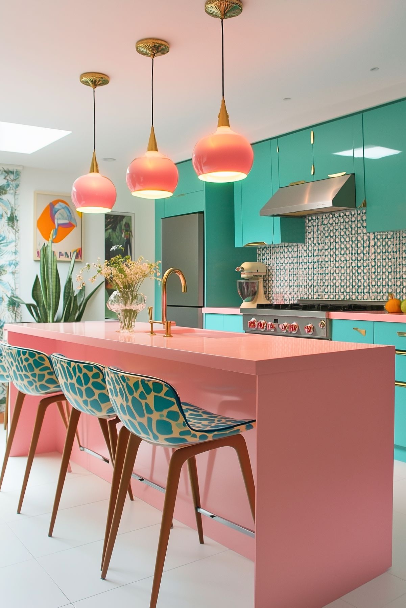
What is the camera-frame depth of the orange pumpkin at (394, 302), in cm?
378.7
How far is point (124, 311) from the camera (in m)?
2.969
